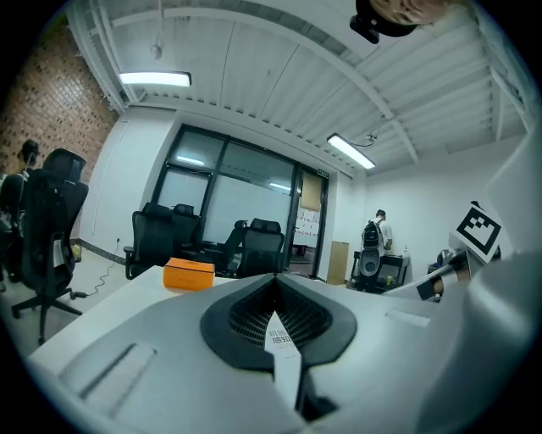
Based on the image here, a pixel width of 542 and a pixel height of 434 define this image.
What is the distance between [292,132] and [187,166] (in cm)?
204.0

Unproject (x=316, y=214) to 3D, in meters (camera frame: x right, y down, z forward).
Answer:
(1.016, 0.013, 2.870)

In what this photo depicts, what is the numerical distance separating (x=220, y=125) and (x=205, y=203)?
57.09 inches

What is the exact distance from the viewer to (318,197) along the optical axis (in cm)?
293.9

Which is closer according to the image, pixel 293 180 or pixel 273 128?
pixel 273 128

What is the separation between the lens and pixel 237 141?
2.283 meters

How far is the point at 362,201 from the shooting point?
267.7 centimetres

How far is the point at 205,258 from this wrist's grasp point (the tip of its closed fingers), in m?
1.609

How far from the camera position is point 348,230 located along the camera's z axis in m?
2.756

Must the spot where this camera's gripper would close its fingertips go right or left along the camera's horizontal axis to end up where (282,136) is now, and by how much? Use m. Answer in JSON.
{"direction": "right", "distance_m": 0.179}

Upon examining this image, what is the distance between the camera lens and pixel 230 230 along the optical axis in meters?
2.156

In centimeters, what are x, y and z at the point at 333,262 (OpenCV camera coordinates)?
(130.8, 105.6, 249.9)

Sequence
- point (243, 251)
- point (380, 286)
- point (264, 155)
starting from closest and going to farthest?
point (243, 251) → point (380, 286) → point (264, 155)

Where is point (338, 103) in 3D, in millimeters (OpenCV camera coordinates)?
(962, -1608, 1398)

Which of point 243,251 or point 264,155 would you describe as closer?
point 243,251

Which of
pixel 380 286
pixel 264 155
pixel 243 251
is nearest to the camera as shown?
pixel 243 251

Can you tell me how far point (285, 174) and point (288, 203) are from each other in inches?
25.86

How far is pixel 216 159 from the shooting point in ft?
7.029

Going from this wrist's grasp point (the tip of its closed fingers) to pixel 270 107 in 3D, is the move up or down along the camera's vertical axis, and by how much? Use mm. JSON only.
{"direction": "up", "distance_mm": 1784}

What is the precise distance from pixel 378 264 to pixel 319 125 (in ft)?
8.102

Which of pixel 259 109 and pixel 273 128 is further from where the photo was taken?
pixel 273 128

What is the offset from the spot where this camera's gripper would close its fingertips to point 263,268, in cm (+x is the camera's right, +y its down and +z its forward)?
(-10.6, 56.3, 125.2)

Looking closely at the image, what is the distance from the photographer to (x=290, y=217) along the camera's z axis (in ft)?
8.477

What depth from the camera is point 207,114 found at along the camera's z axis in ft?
5.586

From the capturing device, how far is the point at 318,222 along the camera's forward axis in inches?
112.86

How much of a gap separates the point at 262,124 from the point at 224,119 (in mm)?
673

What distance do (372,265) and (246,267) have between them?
1.816 m
